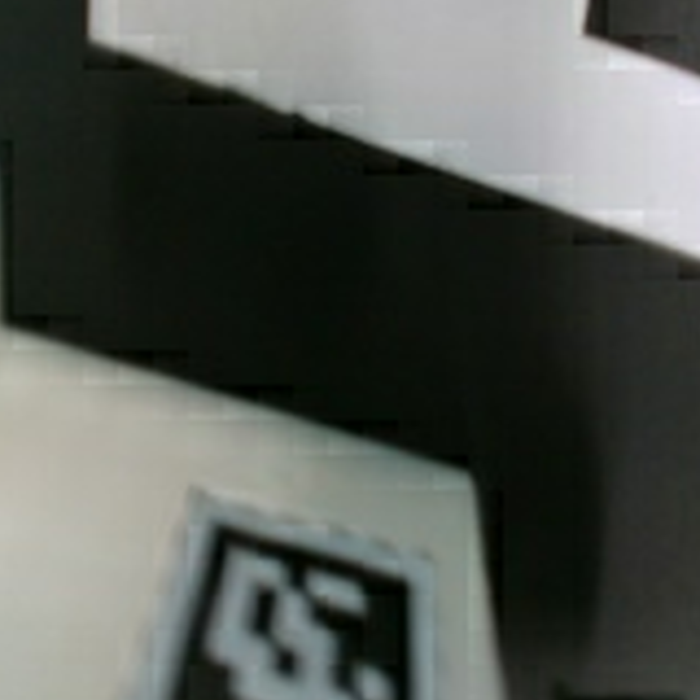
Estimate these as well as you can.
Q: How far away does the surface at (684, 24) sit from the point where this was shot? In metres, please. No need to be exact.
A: 0.07 m
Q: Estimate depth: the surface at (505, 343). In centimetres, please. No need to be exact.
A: 8 cm
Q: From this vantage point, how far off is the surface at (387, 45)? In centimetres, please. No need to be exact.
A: 8 cm
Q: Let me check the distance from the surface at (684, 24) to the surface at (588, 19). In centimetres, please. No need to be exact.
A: 1 cm
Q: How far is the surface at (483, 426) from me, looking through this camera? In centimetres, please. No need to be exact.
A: 8 cm
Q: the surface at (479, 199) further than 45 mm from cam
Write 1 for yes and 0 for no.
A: 1
